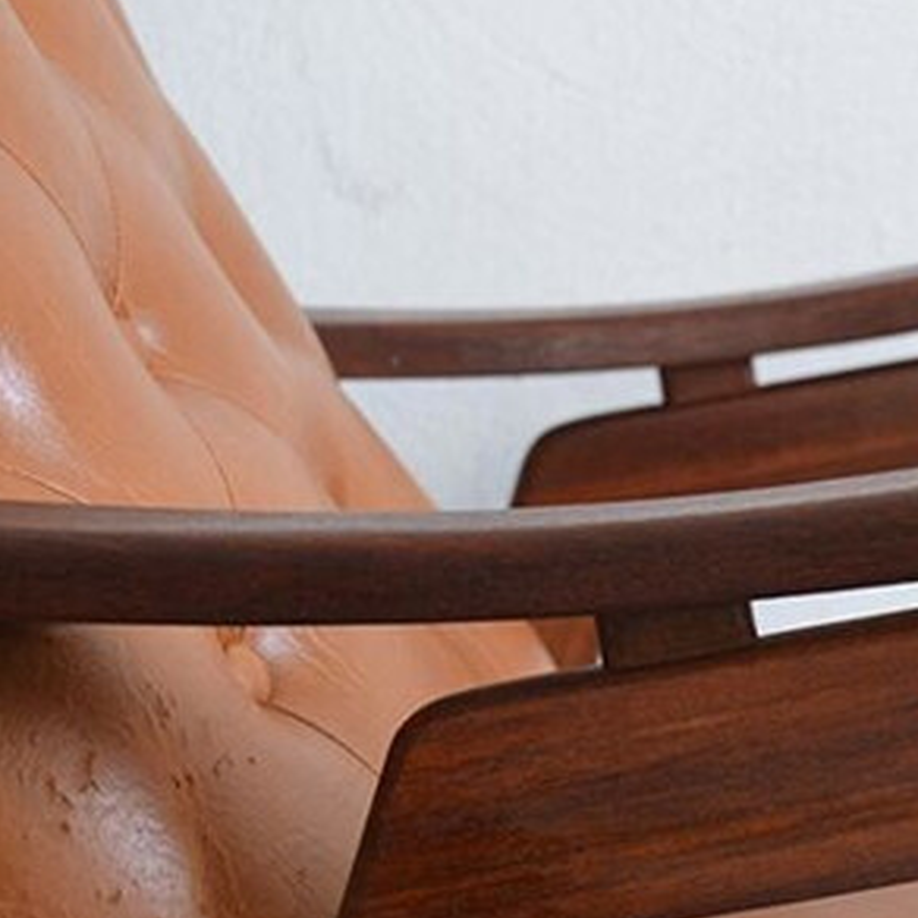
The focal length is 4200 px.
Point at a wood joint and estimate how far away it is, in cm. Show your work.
Pixel: (674, 633)
Edges: (602, 642), (756, 624)
Span in pixels = √((756 - 602)² + (642 - 624)²) = 155 px
True span ≈ 4.0 cm
Distance from the camera = focal length · true span / span in pixels = 4200 · 4.0 / 155 = 108.4 cm
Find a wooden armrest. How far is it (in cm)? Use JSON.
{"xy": [897, 293], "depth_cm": 175.6}
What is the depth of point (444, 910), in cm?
109.9
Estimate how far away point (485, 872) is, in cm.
109.6
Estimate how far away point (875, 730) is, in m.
1.08
